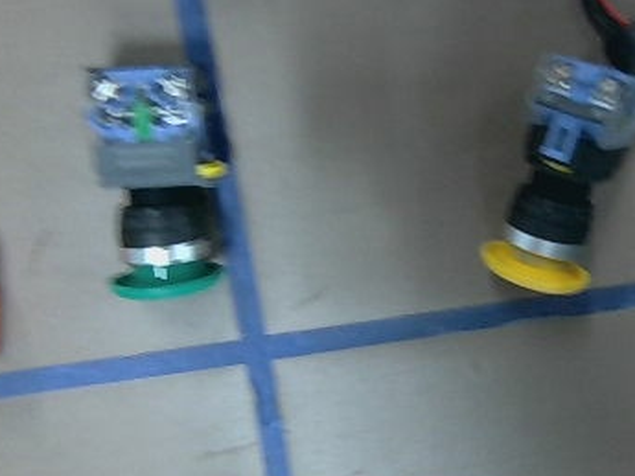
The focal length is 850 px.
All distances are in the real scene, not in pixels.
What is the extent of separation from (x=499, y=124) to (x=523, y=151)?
0.014 m

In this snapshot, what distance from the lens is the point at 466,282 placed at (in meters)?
0.320

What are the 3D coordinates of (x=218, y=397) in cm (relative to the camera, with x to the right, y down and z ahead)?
(-3.8, 6.2, 33.6)

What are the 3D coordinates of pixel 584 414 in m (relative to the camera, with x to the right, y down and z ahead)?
(0.106, 0.071, 0.331)

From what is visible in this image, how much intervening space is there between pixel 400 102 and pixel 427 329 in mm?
88

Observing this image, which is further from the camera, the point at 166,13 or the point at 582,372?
the point at 582,372

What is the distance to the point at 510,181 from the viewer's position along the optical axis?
0.309 metres

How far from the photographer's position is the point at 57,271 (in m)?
0.327

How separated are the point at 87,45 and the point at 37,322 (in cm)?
10.5

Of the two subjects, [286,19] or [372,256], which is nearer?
[286,19]

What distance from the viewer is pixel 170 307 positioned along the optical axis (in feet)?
1.077

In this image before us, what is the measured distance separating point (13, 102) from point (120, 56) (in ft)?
0.134

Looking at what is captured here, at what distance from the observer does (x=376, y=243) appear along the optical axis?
0.318 m

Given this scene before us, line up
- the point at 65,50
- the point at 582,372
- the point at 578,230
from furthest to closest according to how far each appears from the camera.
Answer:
the point at 582,372 → the point at 65,50 → the point at 578,230

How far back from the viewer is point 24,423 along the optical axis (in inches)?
13.48

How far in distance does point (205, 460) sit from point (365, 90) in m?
0.158

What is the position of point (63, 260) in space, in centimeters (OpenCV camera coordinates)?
(-9.2, 0.8, 32.5)

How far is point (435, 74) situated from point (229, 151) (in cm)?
7.9

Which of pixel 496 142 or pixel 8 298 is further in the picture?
pixel 8 298

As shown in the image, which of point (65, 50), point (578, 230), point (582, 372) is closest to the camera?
point (578, 230)

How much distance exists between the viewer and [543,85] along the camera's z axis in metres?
0.270

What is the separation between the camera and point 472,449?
0.337m

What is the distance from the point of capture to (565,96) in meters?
0.266
